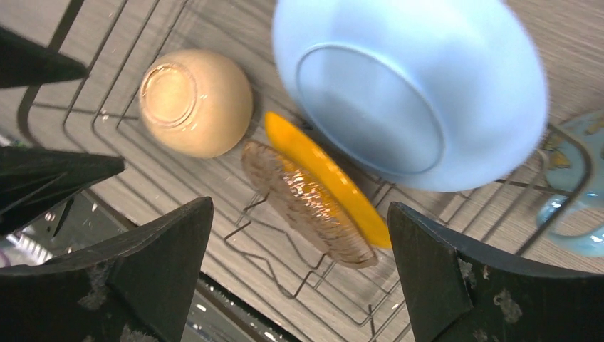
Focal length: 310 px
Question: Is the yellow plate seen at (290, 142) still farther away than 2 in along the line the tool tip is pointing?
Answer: Yes.

